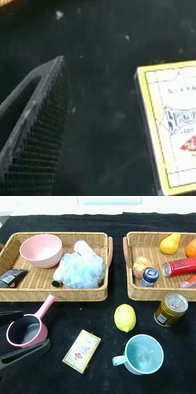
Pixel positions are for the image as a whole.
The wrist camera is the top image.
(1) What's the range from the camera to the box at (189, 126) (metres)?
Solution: 0.285 metres
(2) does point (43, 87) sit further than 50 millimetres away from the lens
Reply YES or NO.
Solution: YES
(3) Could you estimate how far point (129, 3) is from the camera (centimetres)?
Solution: 34.0 centimetres
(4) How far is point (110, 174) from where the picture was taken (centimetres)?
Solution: 28.7 centimetres
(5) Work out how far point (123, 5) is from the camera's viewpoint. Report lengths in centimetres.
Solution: 33.8 centimetres
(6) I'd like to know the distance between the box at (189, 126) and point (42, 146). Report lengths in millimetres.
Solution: 202 millimetres
